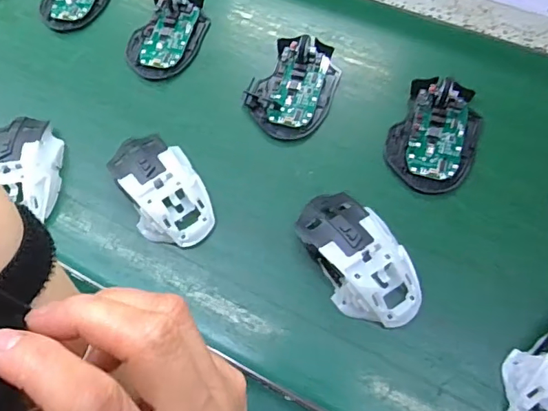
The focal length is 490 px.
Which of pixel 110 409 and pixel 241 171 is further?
pixel 241 171

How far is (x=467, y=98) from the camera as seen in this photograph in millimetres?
457

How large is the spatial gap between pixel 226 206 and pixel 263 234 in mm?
42

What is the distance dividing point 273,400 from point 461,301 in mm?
160

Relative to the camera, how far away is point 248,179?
440 mm

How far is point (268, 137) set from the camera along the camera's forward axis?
0.460 m

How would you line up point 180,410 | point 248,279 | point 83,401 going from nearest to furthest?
point 83,401 → point 180,410 → point 248,279

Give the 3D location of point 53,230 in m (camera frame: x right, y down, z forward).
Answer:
(-0.197, 0.022, 0.430)

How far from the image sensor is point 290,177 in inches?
17.31

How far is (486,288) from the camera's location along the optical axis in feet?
1.283

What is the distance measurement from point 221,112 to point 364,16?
0.639 ft

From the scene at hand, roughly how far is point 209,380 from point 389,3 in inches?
18.77

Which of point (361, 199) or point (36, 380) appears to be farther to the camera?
point (361, 199)

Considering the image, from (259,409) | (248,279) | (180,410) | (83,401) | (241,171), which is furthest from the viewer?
(241,171)

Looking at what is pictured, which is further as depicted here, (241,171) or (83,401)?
(241,171)

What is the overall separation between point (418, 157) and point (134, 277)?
264 millimetres

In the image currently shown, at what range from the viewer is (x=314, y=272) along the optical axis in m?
0.403

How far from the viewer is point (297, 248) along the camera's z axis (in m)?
0.411

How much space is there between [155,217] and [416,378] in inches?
9.18

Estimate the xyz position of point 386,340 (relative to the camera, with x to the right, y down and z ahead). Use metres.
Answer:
(0.084, 0.101, 0.377)

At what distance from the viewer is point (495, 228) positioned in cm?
40.8

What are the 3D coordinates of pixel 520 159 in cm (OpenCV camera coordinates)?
(21.4, -4.1, 43.9)

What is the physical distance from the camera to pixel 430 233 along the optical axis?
41.1cm
